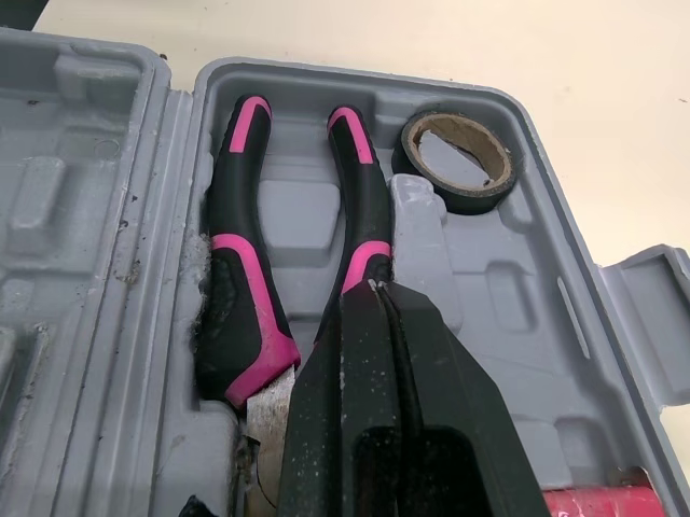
- Checking: how far is pixel x=271, y=479 from my camera right now?
- Somewhere near 8.8 cm.
- Checking: how far is pixel x=273, y=156 from my camera right now?
- Somewhere near 14.0 cm.
- Checking: how far is pixel x=492, y=127 from my camera right now?
- Somewhere near 15.7 cm.
- Checking: how far is pixel x=108, y=141 from my camera right now?
- Somewhere near 12.8 cm.
- Checking: how far is pixel x=465, y=175 from my camera right now?
- Somewhere near 14.6 cm.
- Checking: how far is pixel x=504, y=175 from my camera right now?
- Somewhere near 14.3 cm.
- How far is pixel x=273, y=156 away from pixel x=465, y=175?
- I'd say 6.6 cm.
- Pixel x=616, y=501 — depth?
- It's 9.1 cm away.
